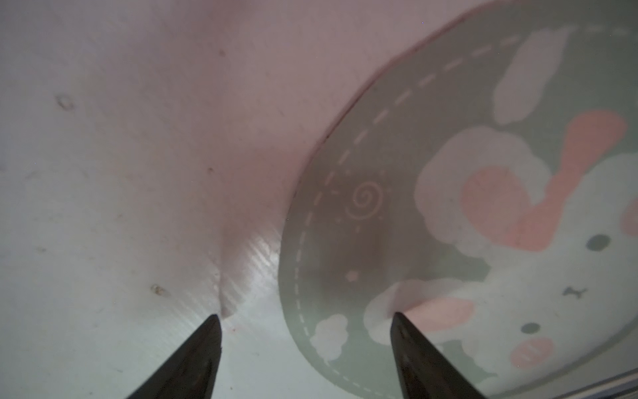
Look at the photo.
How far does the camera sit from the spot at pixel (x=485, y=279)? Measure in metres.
Depth: 0.099m.
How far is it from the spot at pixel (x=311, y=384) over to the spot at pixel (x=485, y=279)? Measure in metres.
My estimate is 0.103m.
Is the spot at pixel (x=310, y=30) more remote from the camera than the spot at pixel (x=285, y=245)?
no
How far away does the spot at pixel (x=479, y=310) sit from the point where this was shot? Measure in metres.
Maybe 0.105m.
